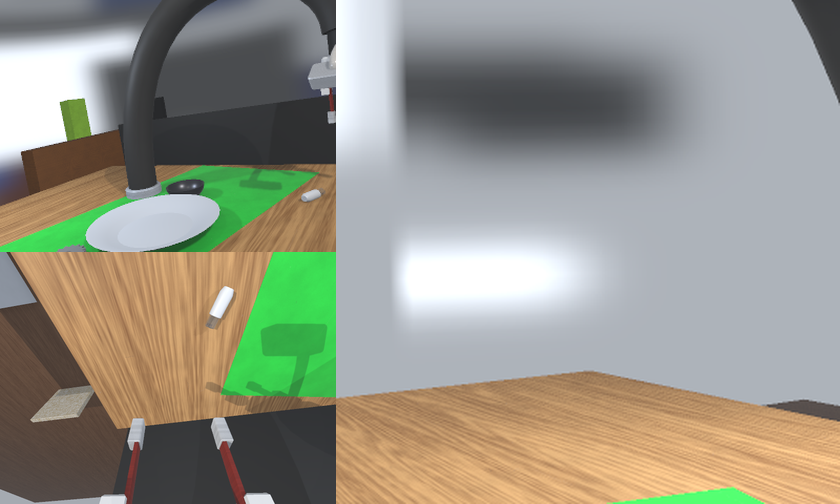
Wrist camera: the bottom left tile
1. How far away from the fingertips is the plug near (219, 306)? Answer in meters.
0.147 meters
